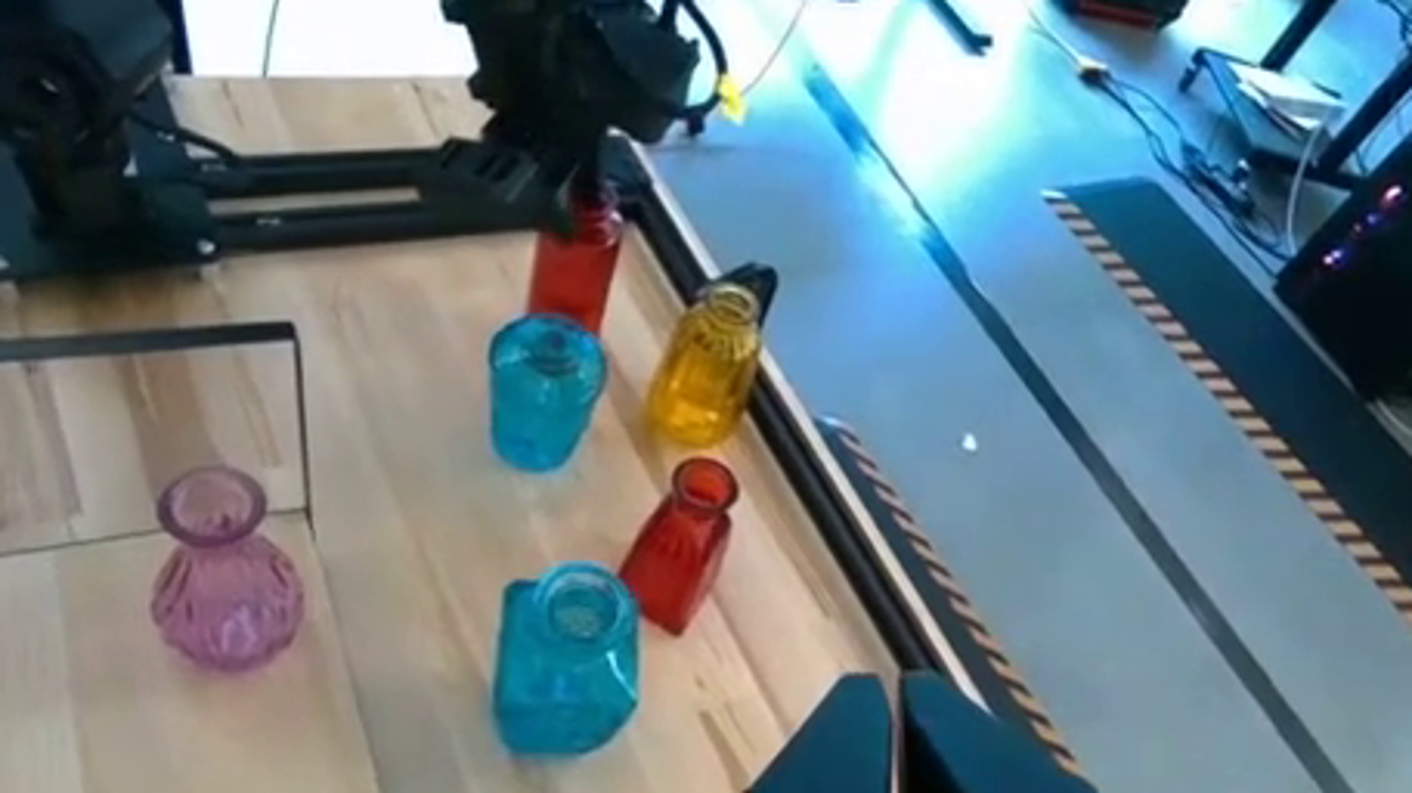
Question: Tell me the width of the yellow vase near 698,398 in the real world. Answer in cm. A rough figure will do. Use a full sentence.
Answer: The real width of the yellow vase near 698,398 is roughly 6 centimetres.

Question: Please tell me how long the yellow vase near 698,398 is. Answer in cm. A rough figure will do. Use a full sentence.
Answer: The longest measurement of the yellow vase near 698,398 is around 11 centimetres.

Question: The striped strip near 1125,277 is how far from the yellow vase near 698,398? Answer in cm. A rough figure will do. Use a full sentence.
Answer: The straight-line distance between the yellow vase near 698,398 and the striped strip near 1125,277 is 226 centimetres.

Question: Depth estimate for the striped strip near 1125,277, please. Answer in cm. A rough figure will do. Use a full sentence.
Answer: From where the picture was taken, the striped strip near 1125,277 is about 264 centimetres away.

